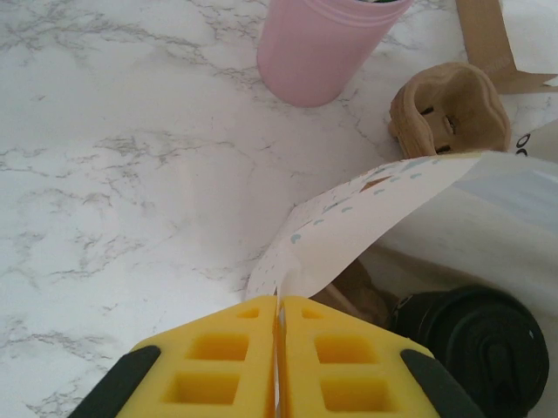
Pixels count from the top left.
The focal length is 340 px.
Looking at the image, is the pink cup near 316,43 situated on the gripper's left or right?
Right.
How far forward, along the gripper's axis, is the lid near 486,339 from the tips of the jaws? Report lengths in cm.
Around 8.7 centimeters.
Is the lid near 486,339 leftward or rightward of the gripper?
Right.
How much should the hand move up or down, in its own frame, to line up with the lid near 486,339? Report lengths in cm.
Down by 11.3 centimeters.
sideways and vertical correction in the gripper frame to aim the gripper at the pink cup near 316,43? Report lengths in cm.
Right by 2.6 centimeters; up by 5.6 centimeters.
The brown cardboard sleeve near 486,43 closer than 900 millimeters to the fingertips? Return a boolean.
True
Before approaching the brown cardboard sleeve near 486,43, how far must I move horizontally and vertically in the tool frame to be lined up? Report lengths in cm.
Right by 23.8 centimeters; up by 4.8 centimeters.
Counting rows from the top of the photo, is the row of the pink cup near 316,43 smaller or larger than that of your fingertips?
Smaller.
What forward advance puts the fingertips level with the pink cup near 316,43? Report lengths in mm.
Around 228 millimeters.
